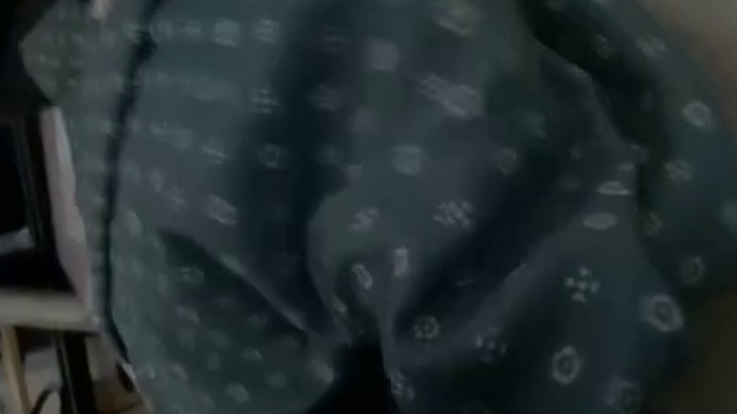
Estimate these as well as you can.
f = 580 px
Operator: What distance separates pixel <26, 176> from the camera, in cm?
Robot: The camera is 56.9 cm from pixel <26, 176>.
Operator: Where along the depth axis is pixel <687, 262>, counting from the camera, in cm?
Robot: About 8.3 cm from the camera.
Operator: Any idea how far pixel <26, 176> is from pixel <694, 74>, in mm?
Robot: About 614 mm apart.
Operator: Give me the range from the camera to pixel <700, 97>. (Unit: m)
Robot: Looks like 0.083 m.
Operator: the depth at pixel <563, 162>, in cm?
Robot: Estimated at 8.1 cm.
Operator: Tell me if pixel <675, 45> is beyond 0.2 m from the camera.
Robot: no
